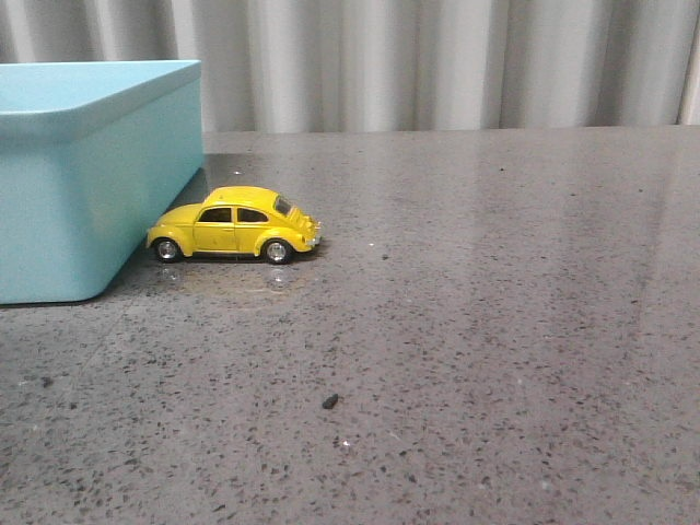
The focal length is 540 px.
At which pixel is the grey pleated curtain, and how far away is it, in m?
(376, 63), 0.690 m
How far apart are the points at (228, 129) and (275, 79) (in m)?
0.10
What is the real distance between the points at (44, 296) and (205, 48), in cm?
51.1
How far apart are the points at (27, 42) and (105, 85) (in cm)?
25.5
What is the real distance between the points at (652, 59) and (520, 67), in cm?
16.5
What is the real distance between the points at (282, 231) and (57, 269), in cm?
12.3
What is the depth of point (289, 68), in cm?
69.5
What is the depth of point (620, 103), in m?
0.76
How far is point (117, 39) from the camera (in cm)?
68.9
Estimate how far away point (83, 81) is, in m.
0.53
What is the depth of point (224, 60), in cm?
72.9
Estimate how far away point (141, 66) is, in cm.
53.1
